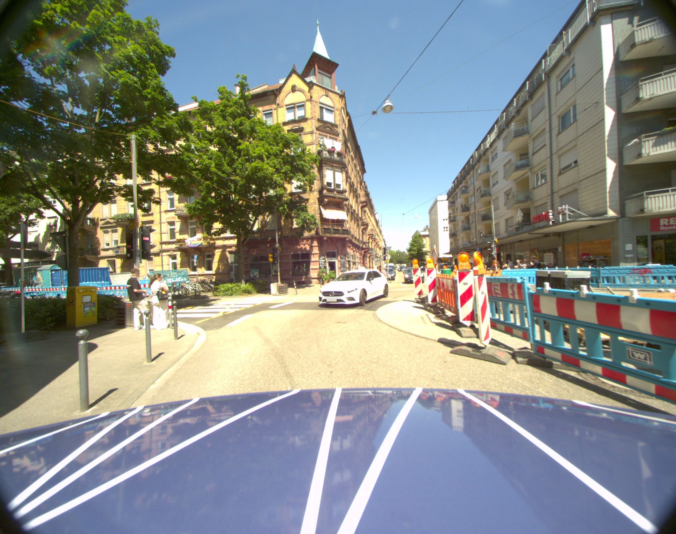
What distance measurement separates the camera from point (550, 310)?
2.96 meters

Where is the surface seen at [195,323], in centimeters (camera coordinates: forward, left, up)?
(819, 496, -185)

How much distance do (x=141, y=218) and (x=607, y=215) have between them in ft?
128

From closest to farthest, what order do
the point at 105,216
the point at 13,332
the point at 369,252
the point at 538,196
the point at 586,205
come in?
the point at 13,332, the point at 586,205, the point at 538,196, the point at 105,216, the point at 369,252

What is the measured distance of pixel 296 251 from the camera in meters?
22.2

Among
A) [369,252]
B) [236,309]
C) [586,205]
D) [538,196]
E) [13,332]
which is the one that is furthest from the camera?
[369,252]

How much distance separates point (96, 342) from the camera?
6123 mm

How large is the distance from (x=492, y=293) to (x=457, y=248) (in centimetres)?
4359

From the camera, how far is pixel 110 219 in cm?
2750

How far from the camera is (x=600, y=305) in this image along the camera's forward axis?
5221 mm

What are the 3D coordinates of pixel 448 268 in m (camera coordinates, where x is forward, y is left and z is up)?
(11.23, -5.17, 0.05)

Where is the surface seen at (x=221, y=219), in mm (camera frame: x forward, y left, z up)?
(16862, 8392, 3586)

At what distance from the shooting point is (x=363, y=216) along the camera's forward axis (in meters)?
37.3

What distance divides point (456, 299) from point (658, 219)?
47.8 ft

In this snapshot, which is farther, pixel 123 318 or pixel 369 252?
pixel 369 252

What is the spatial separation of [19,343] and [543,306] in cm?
1040

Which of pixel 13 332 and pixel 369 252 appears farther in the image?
pixel 369 252

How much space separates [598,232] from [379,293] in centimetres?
1425

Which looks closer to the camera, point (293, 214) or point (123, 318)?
point (123, 318)

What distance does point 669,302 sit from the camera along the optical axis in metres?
7.46

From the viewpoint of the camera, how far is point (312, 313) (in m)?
8.76

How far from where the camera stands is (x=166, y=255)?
25883 mm

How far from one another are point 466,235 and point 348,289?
119ft
